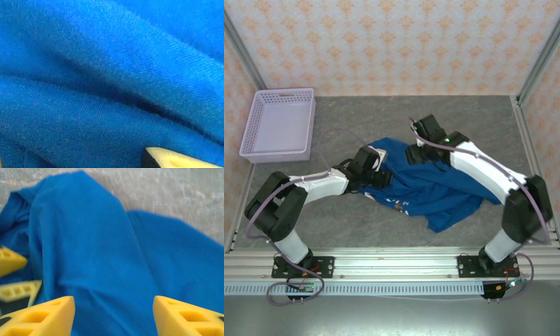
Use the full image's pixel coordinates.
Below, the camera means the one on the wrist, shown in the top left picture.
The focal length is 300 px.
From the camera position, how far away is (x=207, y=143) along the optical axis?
10.1 centimetres

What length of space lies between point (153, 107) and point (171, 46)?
2.2cm

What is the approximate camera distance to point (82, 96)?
0.310 ft

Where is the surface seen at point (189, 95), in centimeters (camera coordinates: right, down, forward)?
(2.2, 0.3, 8.9)

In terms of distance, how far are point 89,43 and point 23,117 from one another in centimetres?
3.0

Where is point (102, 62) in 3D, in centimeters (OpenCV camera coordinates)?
(-0.3, -0.6, 8.5)

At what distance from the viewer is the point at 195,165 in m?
0.085

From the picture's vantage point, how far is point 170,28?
0.100 metres

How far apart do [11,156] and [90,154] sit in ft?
0.086

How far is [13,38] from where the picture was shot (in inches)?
3.42

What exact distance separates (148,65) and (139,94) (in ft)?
0.034

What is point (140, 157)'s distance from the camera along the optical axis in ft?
0.324

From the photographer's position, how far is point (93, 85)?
0.315 feet

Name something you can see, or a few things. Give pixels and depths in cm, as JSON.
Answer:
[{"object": "t-shirt", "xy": [78, 24], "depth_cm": 8.1}]

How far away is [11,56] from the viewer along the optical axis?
0.292 feet
